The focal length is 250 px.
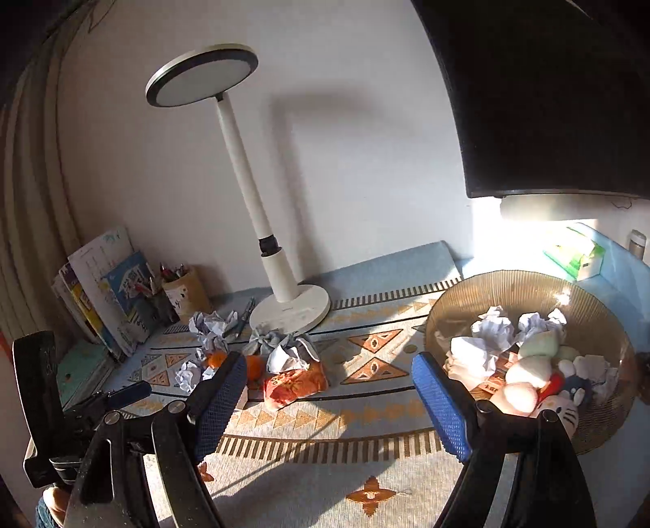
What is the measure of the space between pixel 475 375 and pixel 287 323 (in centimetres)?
30.4

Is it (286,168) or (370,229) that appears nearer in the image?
(286,168)

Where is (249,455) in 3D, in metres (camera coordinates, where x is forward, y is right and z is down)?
(0.231, -0.091, 0.193)

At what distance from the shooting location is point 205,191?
46.3 centimetres

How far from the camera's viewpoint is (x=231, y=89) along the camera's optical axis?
350mm

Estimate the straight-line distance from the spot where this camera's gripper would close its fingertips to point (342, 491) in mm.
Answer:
164

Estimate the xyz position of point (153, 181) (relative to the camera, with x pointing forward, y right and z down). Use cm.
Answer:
(45.4, -41.9, -25.6)

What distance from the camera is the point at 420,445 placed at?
0.200 m

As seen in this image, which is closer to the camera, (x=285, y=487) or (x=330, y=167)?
(x=285, y=487)

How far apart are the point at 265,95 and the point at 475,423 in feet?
1.730

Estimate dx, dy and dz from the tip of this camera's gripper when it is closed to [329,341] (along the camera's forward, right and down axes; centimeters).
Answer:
(25.0, 0.1, 4.5)

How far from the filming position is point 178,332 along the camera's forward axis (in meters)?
0.521

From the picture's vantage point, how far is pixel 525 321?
240mm

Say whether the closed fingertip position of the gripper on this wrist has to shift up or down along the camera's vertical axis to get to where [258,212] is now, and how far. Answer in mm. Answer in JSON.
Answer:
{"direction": "up", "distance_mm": 168}

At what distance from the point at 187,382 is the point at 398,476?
0.319m

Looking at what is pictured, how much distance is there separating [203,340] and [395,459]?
0.344 meters

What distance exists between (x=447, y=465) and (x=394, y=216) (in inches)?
16.51

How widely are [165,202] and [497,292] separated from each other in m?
0.681

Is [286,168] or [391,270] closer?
[286,168]

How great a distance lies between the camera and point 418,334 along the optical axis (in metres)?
0.340

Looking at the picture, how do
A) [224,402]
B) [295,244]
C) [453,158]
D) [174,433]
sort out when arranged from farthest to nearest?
[295,244] → [453,158] → [224,402] → [174,433]

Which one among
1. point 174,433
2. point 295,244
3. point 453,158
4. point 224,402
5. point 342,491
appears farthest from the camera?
point 295,244

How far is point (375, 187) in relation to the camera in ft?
1.424

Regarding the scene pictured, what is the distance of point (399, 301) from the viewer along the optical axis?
0.418 meters

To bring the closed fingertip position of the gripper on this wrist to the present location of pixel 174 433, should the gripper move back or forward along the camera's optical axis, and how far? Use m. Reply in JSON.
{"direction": "back", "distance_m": 0.071}

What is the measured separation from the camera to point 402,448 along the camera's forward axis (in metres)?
0.204

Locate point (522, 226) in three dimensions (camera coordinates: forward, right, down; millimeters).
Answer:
(421, 433, -137)
